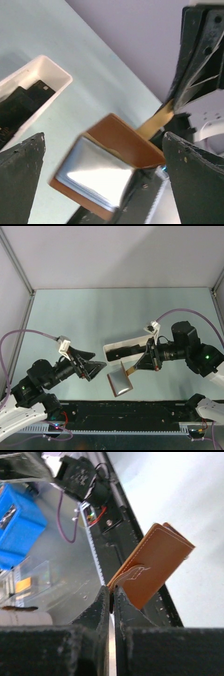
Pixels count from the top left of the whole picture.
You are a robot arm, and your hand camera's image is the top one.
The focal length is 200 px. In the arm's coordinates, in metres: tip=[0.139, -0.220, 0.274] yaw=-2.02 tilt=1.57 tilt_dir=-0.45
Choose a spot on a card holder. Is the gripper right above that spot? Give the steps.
Card holder: at (125, 146)
Where the gripper would land: (18, 215)
Error right in the image ≈ 0.079 m
Error up in the image ≈ 0.053 m
Image right, in the arm's axes = (cos(yaw), sin(yaw)) = (cos(-2.02), sin(-2.02)) = (-0.434, -0.901)
Image up, in the arm's axes = (-sin(yaw), cos(yaw)) = (0.901, -0.434)
Move = error right × image right + error up × image up = 0.079 × (-0.434, -0.901) + 0.053 × (0.901, -0.434) = (0.013, -0.094) m
Target = tip + move = (0.139, -0.220) + (0.013, -0.094) = (0.152, -0.314) m
Distance to move = √(0.013² + (-0.094)²) = 0.095 m
Lined up (within 0.02 m)? 0.095 ≥ 0.02, so no
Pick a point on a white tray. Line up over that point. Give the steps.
White tray: at (46, 64)
Where the gripper would land: (18, 215)
Error right in the image ≈ -0.031 m, ignoring height (the point only appears right of the landing spot because of the viewpoint)
Error up in the image ≈ 0.324 m
Image right, in the arm's axes = (cos(yaw), sin(yaw)) = (cos(-2.02), sin(-2.02)) = (-0.434, -0.901)
Image up, in the arm's axes = (-sin(yaw), cos(yaw)) = (0.901, -0.434)
Move = error right × image right + error up × image up = -0.031 × (-0.434, -0.901) + 0.324 × (0.901, -0.434) = (0.305, -0.113) m
Target = tip + move = (0.139, -0.220) + (0.305, -0.113) = (0.444, -0.333) m
Distance to move = √(0.305² + (-0.113)²) = 0.325 m
Already lined up (within 0.02 m)? 0.325 ≥ 0.02, so no
